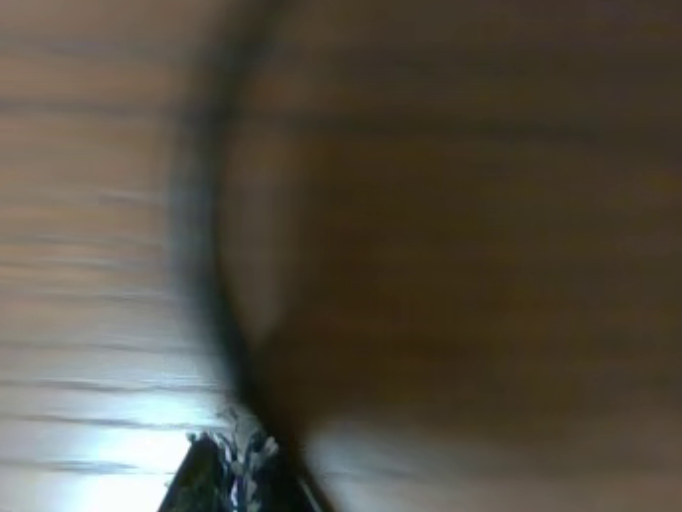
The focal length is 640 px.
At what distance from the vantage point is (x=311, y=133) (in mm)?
103

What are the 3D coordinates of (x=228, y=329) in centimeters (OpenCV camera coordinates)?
(-1.9, 1.2, 10.8)

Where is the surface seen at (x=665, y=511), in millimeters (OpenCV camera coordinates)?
(50, 40, 110)

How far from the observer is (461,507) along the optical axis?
0.364 ft

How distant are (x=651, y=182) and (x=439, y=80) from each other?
3.4cm

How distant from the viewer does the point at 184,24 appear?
10.1 centimetres

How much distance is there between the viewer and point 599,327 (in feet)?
0.349

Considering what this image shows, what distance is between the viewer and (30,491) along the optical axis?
0.372ft

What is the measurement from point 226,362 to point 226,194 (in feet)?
0.094

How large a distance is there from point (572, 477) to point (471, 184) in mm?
50

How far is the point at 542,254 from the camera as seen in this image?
0.345 ft

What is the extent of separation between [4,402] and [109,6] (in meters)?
0.074

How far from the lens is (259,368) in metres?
0.109

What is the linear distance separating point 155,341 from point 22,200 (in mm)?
34

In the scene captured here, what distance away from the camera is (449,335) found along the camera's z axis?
107 millimetres

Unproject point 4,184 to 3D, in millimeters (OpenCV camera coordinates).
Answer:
(-59, -13, 105)

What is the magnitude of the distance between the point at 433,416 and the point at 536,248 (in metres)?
0.031

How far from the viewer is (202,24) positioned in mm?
101
